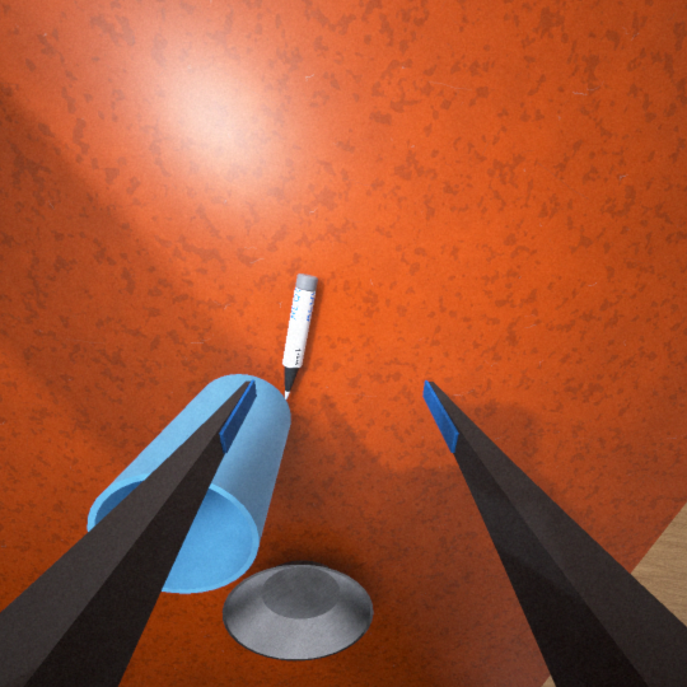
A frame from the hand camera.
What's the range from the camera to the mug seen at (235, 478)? I'd say 12.8 cm.
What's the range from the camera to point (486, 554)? I'd say 28.1 cm.
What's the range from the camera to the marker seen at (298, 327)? I'd say 18.4 cm.
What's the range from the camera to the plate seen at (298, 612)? I'd say 29.4 cm.
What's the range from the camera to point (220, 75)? I'd say 15.1 cm.
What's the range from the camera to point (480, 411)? I'd say 22.7 cm.
